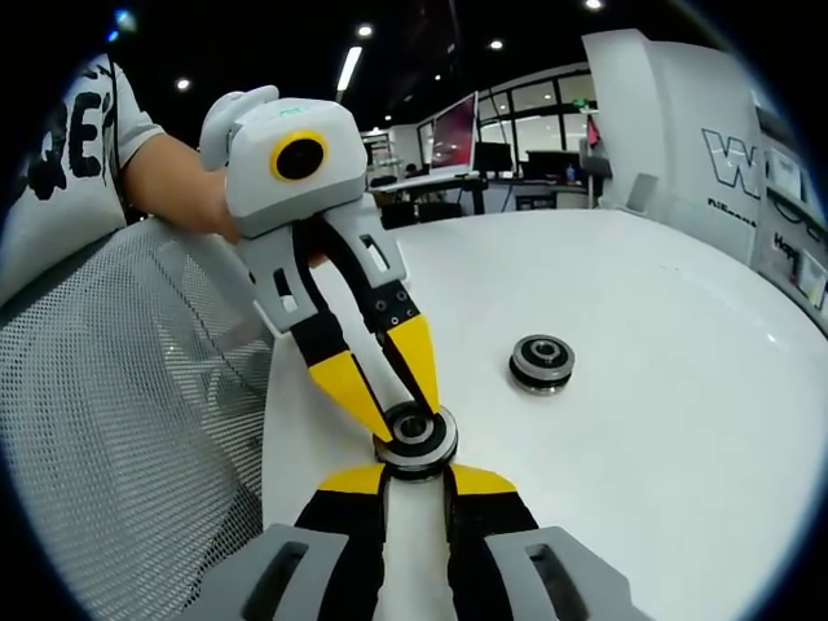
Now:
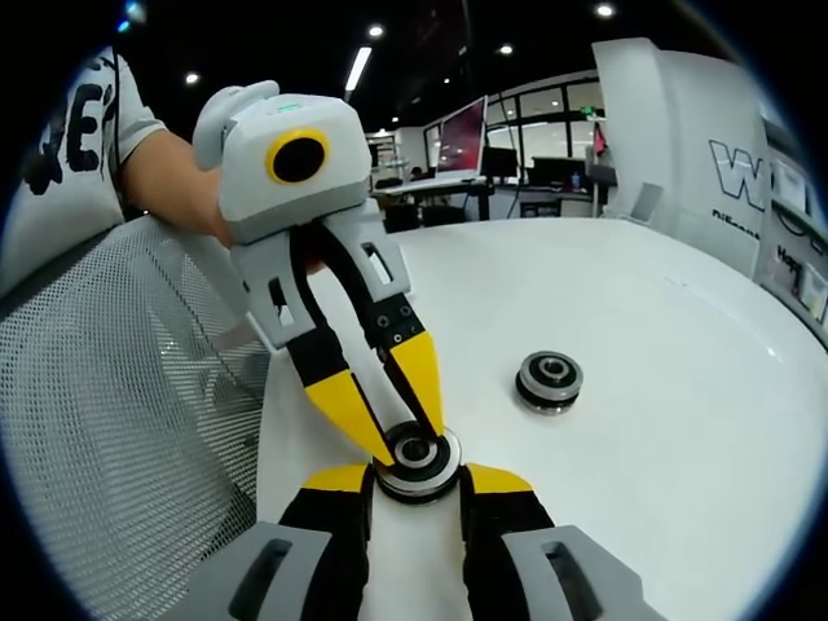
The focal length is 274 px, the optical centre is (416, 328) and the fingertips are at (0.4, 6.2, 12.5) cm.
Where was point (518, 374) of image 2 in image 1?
[511, 356]
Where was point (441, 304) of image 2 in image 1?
[437, 294]
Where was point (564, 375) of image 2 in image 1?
[556, 356]
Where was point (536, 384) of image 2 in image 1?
[528, 366]
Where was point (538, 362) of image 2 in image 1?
[530, 345]
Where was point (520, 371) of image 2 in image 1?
[513, 354]
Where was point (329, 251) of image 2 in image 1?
[329, 244]
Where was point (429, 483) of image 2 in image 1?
[425, 458]
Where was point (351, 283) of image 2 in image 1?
[350, 273]
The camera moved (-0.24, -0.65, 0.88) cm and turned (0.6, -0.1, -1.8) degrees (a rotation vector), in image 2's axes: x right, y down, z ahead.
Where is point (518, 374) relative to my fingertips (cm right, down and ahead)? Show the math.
In image 1: (511, 356)
Lens distortion: too large to triangulate
Estimated depth: about 16.4 cm
Right of the camera: about 6.4 cm
Down from the camera: about 2.9 cm
Offset = (right, down, depth) - fingertips = (6.4, 2.9, 16.4) - (0.4, 6.2, 12.5) = (6.0, -3.3, 3.9) cm
Between the fingers? no
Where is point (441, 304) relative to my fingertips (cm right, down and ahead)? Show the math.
In image 1: (437, 294)
Lens distortion: small
With the camera's turn undone = (437, 294) rotated by (-0.6, 0.1, 1.8) degrees = (438, 298)
Disparity in y = 298 - 304 = -6 px, too small to triangulate
Estimated depth: about 27.8 cm
Right of the camera = (x - centre x) * depth / focal length = (441 - 416) * 27.8 / 274 = 2.5 cm
Down from the camera = (y - centre y) * depth / focal length = (304 - 328) * 27.8 / 274 = -2.4 cm
Offset = (right, down, depth) - fingertips = (2.5, -2.4, 27.8) - (0.4, 6.2, 12.5) = (2.1, -8.6, 15.3) cm
Between the fingers? no
